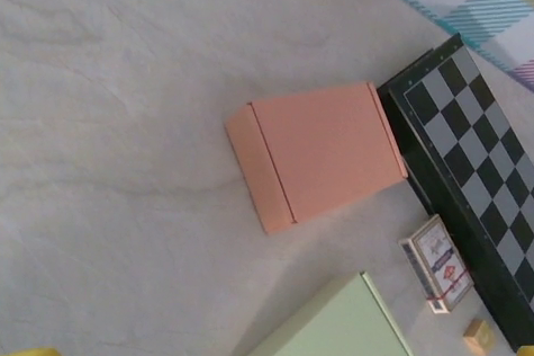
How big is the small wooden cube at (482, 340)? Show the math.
Physical span ≈ 3.2 cm
Opposite edges: (469, 327), (490, 348)
Span in pixels = √((490 - 469)² + (348 - 327)²) = 30 px
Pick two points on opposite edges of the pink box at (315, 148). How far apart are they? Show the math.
Physical span ≈ 10.1 cm
Opposite edges: (295, 95), (337, 206)
Span in pixels = √((337 - 295)² + (206 - 95)²) = 119 px
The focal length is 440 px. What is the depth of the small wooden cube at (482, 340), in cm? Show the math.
Distance = focal length × physical span / span in pixels = 440 × 3.2 / 30 = 46.9 cm
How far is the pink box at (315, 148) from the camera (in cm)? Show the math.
Distance = focal length × physical span / span in pixels = 440 × 10.1 / 119 = 37.3 cm
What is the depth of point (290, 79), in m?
0.432
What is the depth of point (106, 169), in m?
0.316
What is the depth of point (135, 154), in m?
0.330
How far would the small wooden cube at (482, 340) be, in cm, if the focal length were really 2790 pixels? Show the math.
Distance = focal length × physical span / span in pixels = 2790 × 3.2 / 30 = 297.6 cm
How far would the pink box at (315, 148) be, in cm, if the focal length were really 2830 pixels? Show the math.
Distance = focal length × physical span / span in pixels = 2830 × 10.1 / 119 = 240.2 cm
